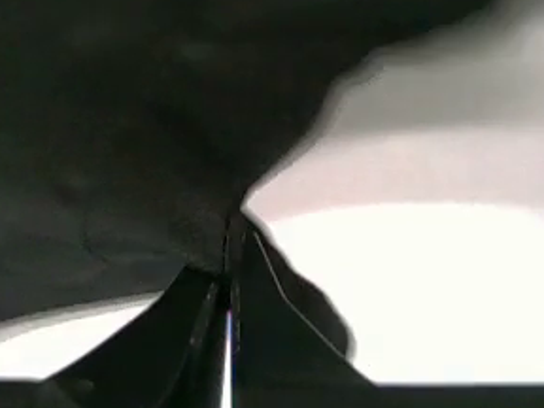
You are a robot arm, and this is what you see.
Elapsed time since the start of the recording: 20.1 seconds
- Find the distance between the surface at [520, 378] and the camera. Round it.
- Around 32 centimeters.
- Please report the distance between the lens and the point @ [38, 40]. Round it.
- Around 26 centimeters.
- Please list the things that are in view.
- Dark material, black gripper fingers, bright pale background
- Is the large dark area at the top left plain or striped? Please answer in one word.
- Plain
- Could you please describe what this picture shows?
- The picture shows dark gripper fingers meeting a large piece of dark, fabric-like material against a bright white and pale background.
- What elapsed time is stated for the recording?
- 20.1 seconds
